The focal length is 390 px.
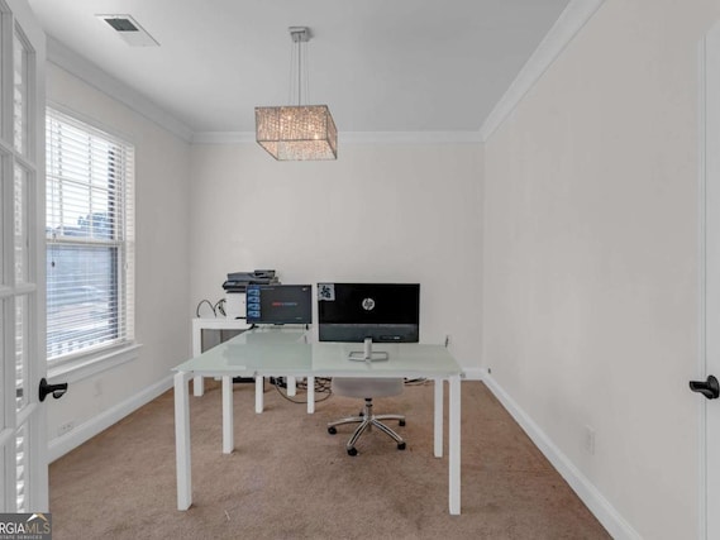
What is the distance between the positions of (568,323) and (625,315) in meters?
0.52

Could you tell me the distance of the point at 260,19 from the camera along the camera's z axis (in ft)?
7.33

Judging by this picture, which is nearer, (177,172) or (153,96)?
(153,96)

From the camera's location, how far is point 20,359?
3.74ft

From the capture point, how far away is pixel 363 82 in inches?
118

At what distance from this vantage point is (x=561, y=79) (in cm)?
229

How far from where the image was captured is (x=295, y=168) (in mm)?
4193

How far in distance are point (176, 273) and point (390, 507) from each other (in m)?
3.09

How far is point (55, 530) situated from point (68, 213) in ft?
6.34

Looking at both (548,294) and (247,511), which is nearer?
(247,511)

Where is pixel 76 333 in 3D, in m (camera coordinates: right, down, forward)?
(-2.00, 0.45, 2.82)

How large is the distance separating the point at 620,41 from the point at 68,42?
317cm

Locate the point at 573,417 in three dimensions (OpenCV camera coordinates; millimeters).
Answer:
(1194, 826, 2107)

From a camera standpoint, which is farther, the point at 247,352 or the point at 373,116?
the point at 373,116

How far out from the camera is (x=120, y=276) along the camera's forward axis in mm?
3290

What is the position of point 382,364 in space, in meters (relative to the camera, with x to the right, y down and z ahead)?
(0.13, 0.53, 2.14)

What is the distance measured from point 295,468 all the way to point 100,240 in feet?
7.34

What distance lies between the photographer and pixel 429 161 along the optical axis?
4117 mm

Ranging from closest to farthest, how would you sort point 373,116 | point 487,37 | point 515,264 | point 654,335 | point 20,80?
point 20,80, point 654,335, point 487,37, point 515,264, point 373,116

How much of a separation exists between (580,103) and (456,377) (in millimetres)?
1634

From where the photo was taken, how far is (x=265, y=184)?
167 inches

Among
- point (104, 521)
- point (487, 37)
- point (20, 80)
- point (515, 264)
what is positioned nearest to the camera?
point (20, 80)

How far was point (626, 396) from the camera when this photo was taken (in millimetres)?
1654
